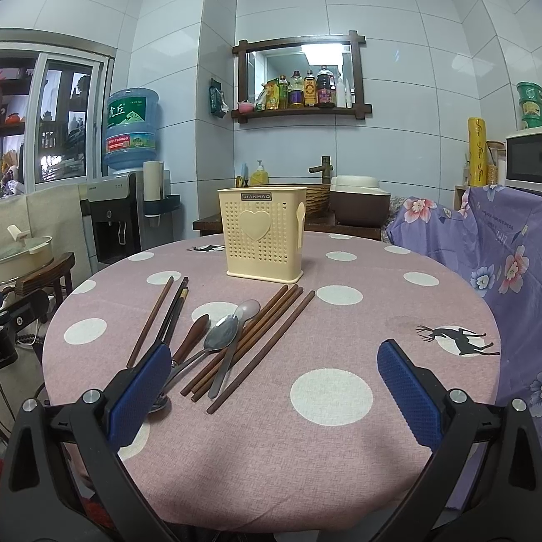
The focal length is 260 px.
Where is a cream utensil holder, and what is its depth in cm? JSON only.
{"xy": [263, 234], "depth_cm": 41.4}
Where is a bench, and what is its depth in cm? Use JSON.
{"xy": [357, 455], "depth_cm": 13.8}
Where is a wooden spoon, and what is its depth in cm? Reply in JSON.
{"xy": [194, 334], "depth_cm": 27.2}
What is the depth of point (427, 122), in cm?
103.9
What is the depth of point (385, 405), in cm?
17.9
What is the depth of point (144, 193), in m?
0.947
